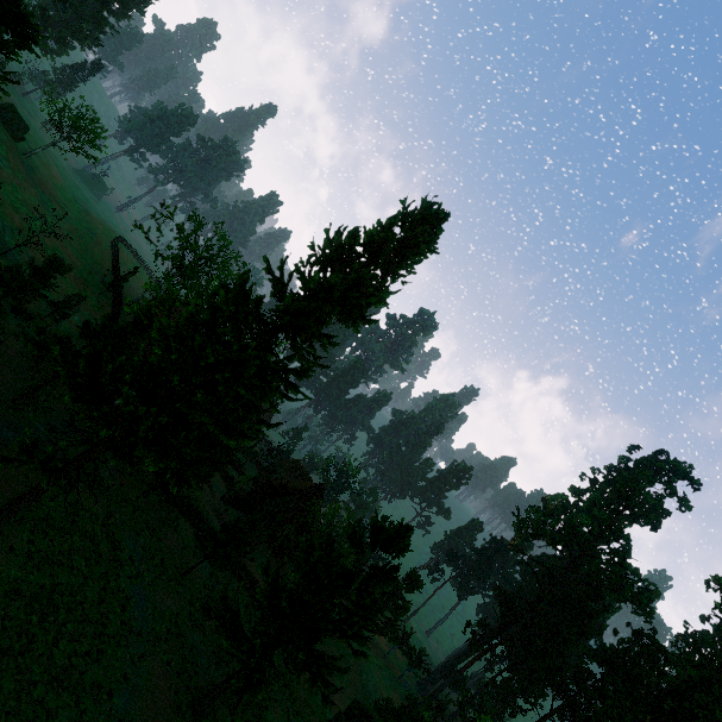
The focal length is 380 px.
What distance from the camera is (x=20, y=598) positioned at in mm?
15599

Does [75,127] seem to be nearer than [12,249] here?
No

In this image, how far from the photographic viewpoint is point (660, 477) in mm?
61750

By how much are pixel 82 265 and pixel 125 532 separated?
35673 mm

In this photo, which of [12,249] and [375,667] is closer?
[12,249]

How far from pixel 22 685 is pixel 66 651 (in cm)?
200

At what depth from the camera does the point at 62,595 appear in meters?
17.1

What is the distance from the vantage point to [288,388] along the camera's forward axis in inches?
631

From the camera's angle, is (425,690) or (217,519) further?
(425,690)

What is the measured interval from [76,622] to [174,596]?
6.52 metres

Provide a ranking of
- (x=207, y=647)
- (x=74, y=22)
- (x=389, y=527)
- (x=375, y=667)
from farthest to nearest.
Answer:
(x=74, y=22) > (x=375, y=667) > (x=207, y=647) > (x=389, y=527)

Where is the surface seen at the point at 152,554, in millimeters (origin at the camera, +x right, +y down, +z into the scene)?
(-13034, 12143, 23503)

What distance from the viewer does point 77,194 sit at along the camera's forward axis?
228 ft

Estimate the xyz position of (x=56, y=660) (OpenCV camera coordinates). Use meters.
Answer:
(-12.51, 12.32, 15.31)

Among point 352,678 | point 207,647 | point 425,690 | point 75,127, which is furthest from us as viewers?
point 425,690

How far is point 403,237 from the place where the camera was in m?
17.5

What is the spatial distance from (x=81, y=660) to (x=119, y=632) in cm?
230

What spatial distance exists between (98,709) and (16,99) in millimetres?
97439

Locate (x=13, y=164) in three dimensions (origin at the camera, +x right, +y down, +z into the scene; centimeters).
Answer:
(-3832, -2165, 4216)

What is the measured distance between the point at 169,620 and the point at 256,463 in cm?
4177

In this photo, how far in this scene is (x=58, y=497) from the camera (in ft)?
66.0

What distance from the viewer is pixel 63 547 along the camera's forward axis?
18.6 meters

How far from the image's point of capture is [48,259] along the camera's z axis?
22798 millimetres
